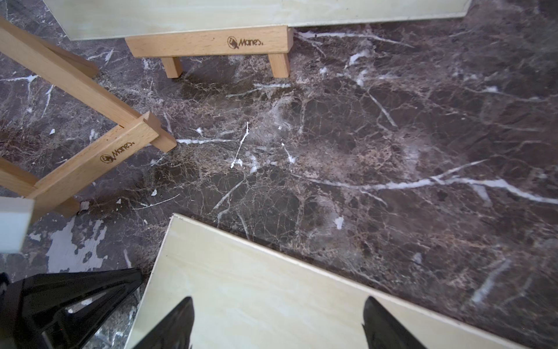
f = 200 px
(1) Alignment to the small wooden easel at (x=270, y=40), two components please: lateral and vertical. Give it in cm. A rough figure will do. Positive means right and down.
Solution: -1, -11
(2) How far ahead of the fingertips, along the approach axis, is the bare wooden easel at (x=61, y=67), in cm? A rough figure will do.
Solution: 12
(3) What does the arm have to do, in the gripper's frame, to bring its fingertips to the board at (x=88, y=18), in cm? A rough figure will do. Count right and down and forward as positive.
Solution: -24, -14, 23
(4) How much further along its pointing direction must the tool tip go to reach the level of the small wooden easel at (x=270, y=40), in cm? A rough figure will do.
Solution: 16
